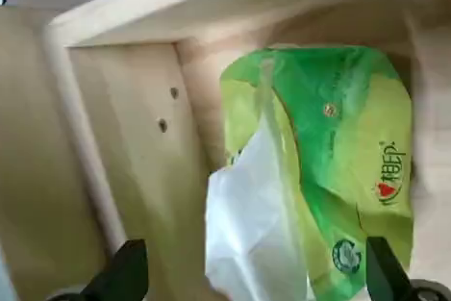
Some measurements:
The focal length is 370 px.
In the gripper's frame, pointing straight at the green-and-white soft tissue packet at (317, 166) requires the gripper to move up.
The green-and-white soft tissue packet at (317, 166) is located 4 cm from the end effector's fingertips.
